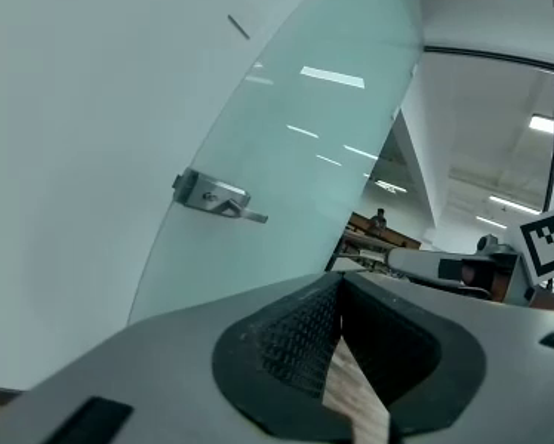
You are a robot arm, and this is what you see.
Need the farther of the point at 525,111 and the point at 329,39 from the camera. The point at 525,111 is farther.
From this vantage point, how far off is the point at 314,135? Looks like 712 mm.
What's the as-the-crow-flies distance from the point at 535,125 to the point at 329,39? approx 2796 mm
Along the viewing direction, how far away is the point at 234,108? Approximately 524 mm.
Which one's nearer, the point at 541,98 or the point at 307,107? The point at 307,107 sits closer.
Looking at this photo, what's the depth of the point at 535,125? Its depth is about 1260 mm.
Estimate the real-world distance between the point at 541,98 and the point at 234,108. Straight line: 3737 mm.
